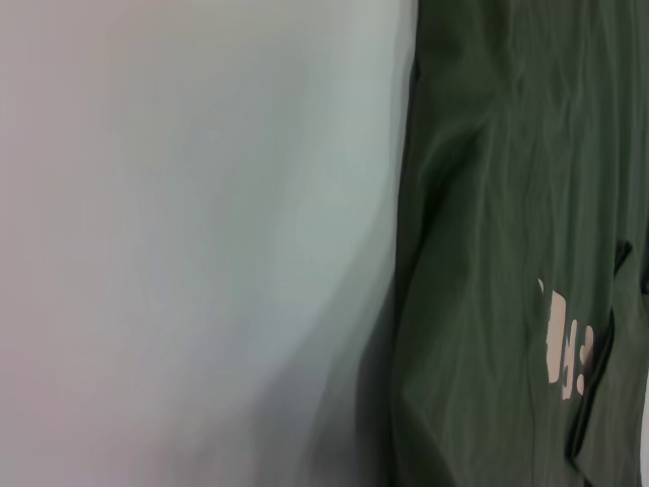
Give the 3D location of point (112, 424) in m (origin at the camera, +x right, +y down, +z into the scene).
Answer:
(-0.043, 0.037, 0.131)

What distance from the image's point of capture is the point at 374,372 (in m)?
0.211

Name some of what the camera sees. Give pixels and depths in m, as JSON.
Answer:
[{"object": "shirt", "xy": [488, 254], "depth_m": 0.267}]

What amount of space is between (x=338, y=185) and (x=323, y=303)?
0.125 ft

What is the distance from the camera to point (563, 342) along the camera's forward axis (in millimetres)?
370

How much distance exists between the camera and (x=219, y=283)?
0.510 feet

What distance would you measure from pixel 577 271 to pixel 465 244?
0.652 feet

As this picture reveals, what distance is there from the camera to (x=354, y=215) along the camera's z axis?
0.203 m

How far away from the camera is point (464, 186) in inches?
9.35

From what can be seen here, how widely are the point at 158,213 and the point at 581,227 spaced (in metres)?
0.329

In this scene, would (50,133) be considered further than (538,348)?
No

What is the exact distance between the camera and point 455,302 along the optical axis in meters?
0.224

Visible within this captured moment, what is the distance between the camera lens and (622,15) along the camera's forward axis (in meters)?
0.477

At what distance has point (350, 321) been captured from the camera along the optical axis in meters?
0.200

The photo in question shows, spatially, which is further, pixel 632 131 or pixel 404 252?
pixel 632 131

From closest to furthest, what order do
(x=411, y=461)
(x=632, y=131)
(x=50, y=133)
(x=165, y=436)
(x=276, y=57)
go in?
(x=50, y=133), (x=165, y=436), (x=276, y=57), (x=411, y=461), (x=632, y=131)

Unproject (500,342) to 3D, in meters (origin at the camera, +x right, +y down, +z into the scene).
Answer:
(0.082, 0.043, 0.280)

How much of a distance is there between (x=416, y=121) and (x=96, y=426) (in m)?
0.155
